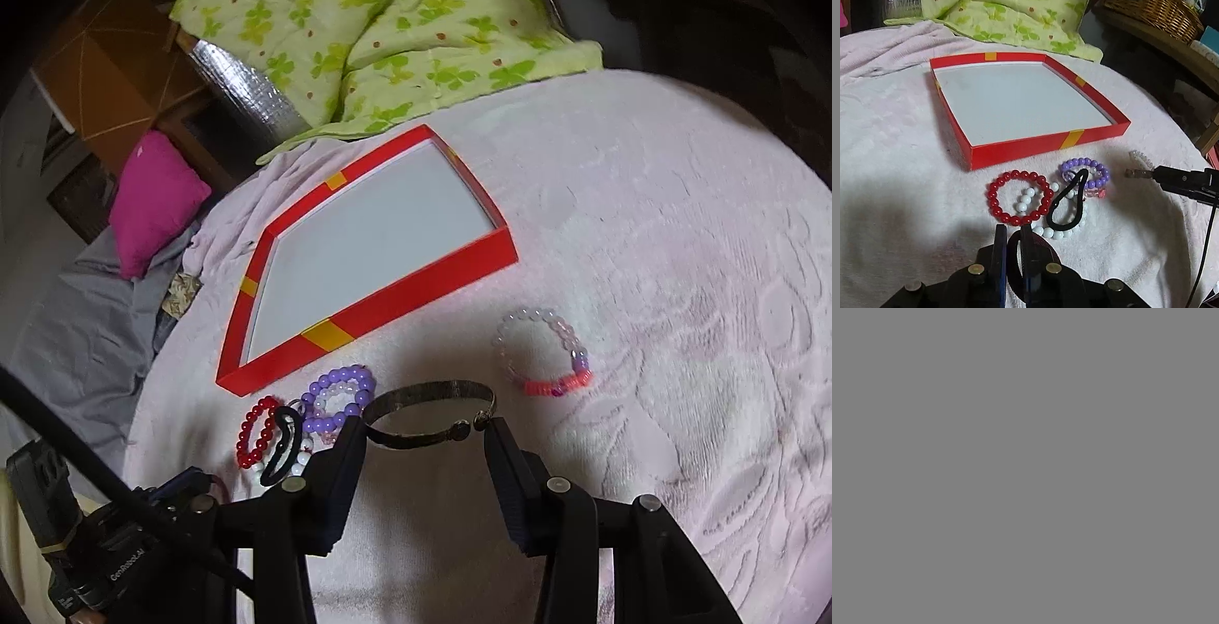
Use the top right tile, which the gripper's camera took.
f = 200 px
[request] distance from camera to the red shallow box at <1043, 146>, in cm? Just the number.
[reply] 22.8
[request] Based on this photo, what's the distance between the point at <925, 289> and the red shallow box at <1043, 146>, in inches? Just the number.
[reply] 7.5
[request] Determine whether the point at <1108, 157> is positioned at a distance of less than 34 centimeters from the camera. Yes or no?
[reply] yes
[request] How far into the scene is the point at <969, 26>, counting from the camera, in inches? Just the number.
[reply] 23.9
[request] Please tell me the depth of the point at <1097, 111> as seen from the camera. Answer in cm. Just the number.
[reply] 35.3
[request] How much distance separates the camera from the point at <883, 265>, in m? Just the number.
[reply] 0.110
